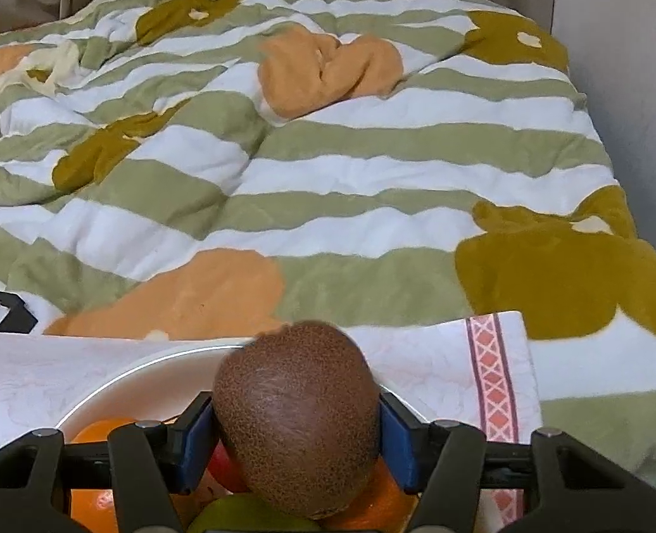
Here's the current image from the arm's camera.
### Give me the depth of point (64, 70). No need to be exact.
It's 0.78 metres away.

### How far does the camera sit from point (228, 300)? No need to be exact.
0.41 metres or so.

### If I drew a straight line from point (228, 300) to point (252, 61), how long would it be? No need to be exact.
About 0.40 metres.

